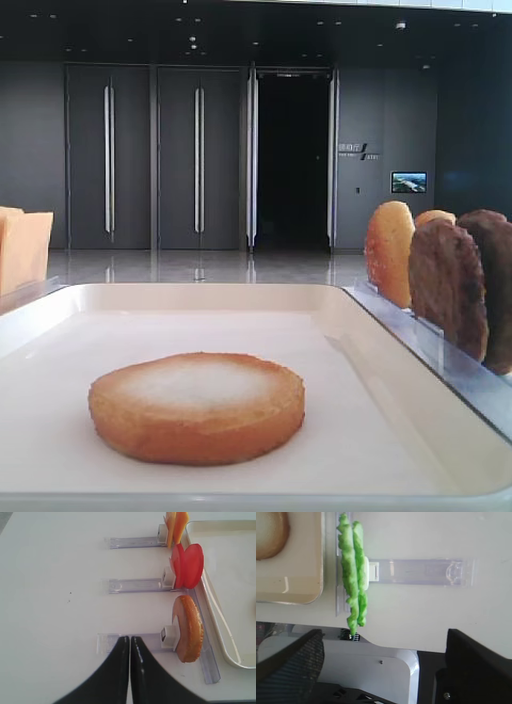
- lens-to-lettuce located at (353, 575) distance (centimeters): 15.4
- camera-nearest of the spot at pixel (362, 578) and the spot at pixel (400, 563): spot at pixel (362, 578)
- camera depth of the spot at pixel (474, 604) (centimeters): 26.6
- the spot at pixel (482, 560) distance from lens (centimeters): 25.4
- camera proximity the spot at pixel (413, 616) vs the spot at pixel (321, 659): spot at pixel (321, 659)
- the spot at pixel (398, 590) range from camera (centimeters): 27.7
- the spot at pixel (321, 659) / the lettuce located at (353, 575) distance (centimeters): 6.7
